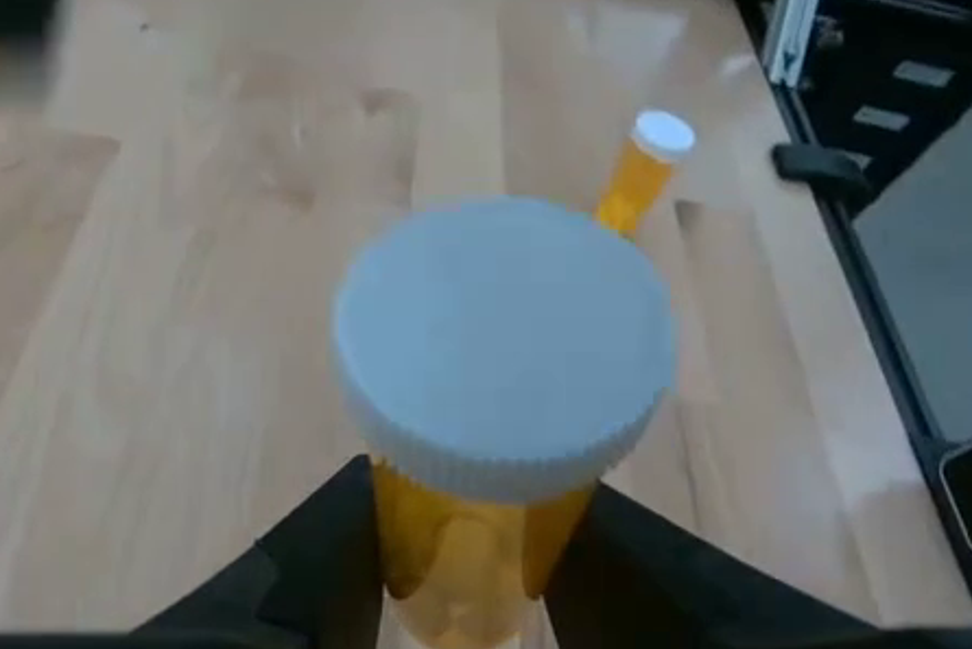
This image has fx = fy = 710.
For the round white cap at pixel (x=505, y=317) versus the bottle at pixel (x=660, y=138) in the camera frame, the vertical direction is down.
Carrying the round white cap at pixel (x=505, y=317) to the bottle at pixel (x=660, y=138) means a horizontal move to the right in the frame.
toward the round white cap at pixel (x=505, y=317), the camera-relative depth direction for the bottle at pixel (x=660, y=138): closer
